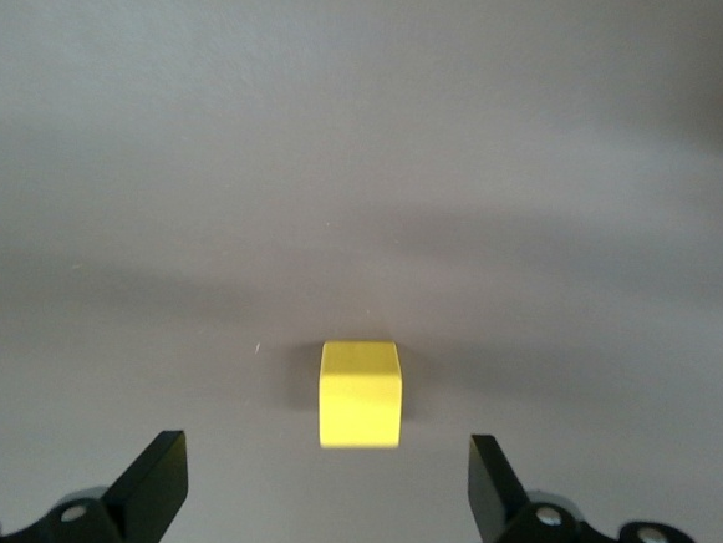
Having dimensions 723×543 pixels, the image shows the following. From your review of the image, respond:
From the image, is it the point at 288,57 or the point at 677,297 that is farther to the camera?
the point at 677,297

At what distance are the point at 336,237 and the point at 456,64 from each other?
126mm

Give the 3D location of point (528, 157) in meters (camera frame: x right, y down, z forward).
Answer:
(0.103, -0.070, 0.296)

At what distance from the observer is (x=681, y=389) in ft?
1.127

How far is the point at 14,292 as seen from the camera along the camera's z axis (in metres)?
0.322

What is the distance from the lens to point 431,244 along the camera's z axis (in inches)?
12.31

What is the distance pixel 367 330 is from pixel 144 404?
171 mm

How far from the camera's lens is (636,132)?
29.2 centimetres

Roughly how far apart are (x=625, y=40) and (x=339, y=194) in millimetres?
190

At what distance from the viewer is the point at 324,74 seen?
0.927ft

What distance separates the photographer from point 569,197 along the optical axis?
0.303m

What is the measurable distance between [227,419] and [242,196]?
0.164 metres

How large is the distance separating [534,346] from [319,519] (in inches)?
8.46

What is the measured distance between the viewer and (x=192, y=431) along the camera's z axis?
35.4 centimetres

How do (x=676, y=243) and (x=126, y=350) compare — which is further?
(x=126, y=350)

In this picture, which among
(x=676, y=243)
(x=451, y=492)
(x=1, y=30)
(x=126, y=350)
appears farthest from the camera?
(x=451, y=492)

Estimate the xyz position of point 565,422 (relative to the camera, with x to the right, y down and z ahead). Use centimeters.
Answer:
(15.0, 11.1, 35.2)

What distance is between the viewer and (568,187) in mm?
302

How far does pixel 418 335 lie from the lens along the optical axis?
1.088ft

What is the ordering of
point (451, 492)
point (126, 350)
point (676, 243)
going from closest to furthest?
point (676, 243), point (126, 350), point (451, 492)

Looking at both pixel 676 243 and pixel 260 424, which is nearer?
pixel 676 243

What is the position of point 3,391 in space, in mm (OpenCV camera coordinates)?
(-258, 87, 345)

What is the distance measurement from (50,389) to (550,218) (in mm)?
366
